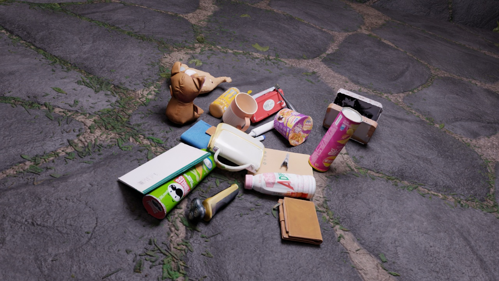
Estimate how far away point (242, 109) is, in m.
1.15
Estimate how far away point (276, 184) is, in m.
0.98
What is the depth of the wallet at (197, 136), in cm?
112.9
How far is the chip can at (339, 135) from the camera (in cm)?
109.5
